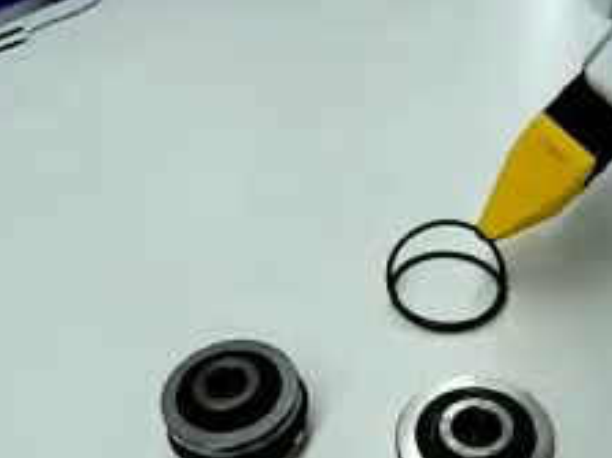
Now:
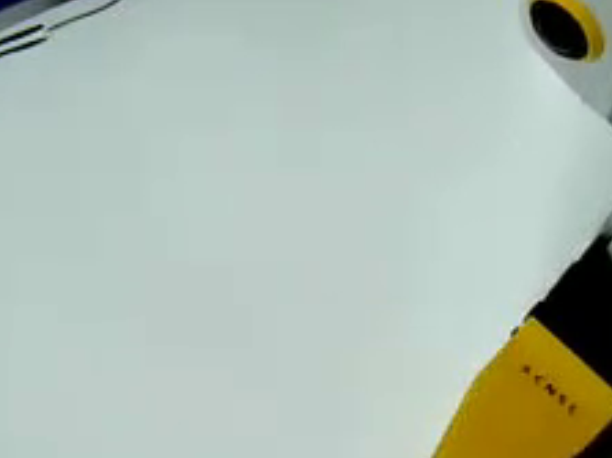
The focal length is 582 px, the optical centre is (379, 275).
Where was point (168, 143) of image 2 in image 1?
[128, 120]
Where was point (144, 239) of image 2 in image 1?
[99, 192]
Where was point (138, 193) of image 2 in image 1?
[98, 159]
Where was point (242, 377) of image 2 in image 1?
[163, 283]
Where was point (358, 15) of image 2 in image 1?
[311, 11]
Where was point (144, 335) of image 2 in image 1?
[90, 259]
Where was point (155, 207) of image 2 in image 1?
[111, 168]
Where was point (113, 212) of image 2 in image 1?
[76, 174]
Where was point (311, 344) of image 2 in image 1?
[220, 258]
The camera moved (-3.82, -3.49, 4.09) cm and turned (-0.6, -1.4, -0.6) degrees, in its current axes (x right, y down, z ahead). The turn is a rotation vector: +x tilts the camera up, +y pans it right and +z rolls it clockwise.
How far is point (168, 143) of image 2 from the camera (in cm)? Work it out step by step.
Match in image 1: (128, 120)
Lens distortion: too large to triangulate
Estimated depth: about 34.9 cm
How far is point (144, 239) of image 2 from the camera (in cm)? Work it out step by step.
Match in image 1: (99, 192)
Lens distortion: too large to triangulate
Estimated depth: about 26.4 cm
